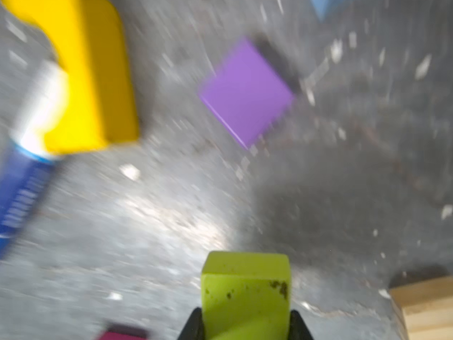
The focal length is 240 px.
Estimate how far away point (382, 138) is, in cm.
10.9
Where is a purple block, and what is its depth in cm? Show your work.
Pixel: (247, 95)
Edge pixels: (221, 65), (271, 122)
Size in pixels = √((271 - 221)² + (122 - 65)²) = 76 px
True size ≈ 3.0 cm
Depth = focal length · true size / size in pixels = 240 · 3.0 / 76 = 9.5 cm
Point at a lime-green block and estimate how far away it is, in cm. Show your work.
Pixel: (244, 280)
Edge pixels: (204, 325), (289, 325)
Size in pixels = 289 - 204 = 85 px
True size ≈ 2.8 cm
Depth = focal length · true size / size in pixels = 240 · 2.8 / 85 = 7.9 cm
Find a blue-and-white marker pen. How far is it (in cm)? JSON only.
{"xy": [26, 170], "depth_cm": 11.5}
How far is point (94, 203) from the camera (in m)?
0.132
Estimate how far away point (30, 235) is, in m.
0.141
